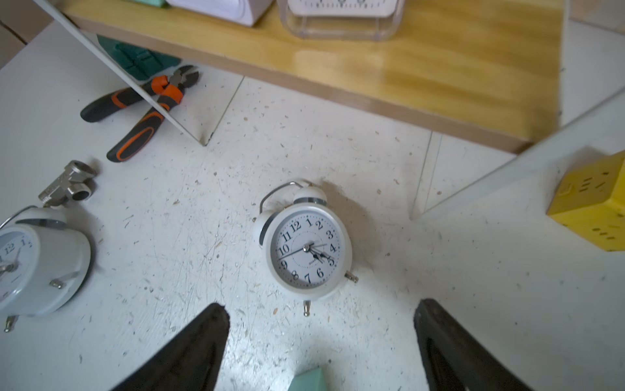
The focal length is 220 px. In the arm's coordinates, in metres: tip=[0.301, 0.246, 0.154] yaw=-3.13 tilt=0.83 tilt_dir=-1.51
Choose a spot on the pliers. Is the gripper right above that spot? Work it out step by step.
Pliers: at (170, 88)
Where the gripper would land: (324, 299)
Offset right in the picture ~ -0.210 m
Offset up in the picture ~ 0.239 m
Picture right, in the arm's axes = (cos(yaw), sin(yaw)) = (cos(-3.13), sin(-3.13)) = (-1.000, -0.012)
Picture up, in the arm's axes = (-sin(yaw), cos(yaw)) = (0.012, -1.000)
Move = offset right * picture right + offset up * picture up = -0.210 * (-1.000, -0.012) + 0.239 * (0.012, -1.000) = (0.213, -0.236) m
Target = tip + move = (0.301, 0.246) + (0.213, -0.236) = (0.514, 0.010) m
Length of the move = sqrt(0.213**2 + (-0.236)**2) = 0.318 m
Lined up (within 0.02 m)? 0.318 >= 0.02, so no
